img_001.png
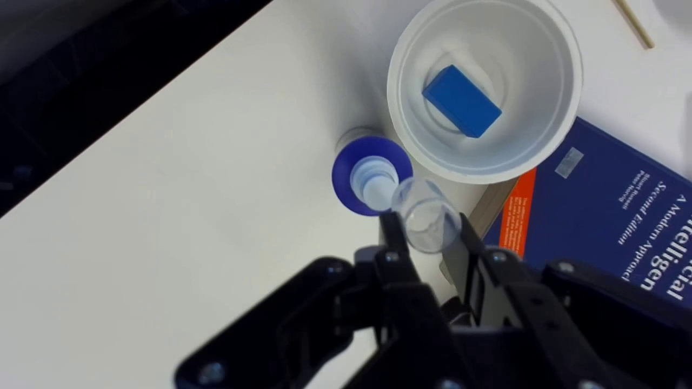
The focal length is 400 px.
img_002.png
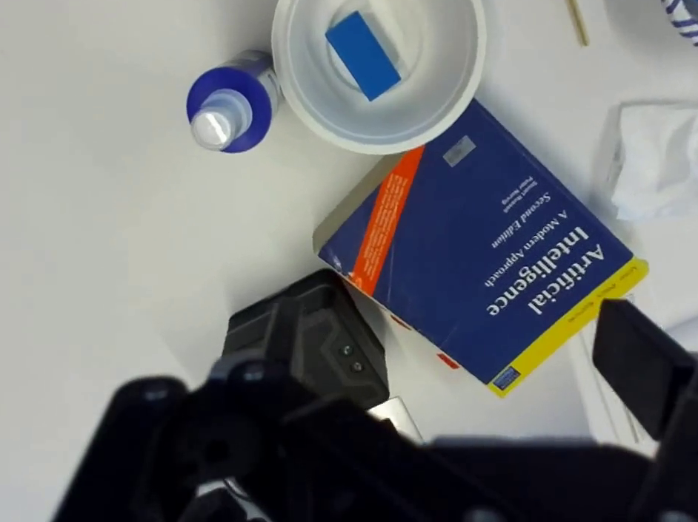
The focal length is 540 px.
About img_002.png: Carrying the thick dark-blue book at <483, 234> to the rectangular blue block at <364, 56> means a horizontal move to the left in the frame.
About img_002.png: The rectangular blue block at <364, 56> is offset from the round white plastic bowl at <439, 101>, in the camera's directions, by 0.060 meters left, 0.033 meters up and 0.008 meters back.
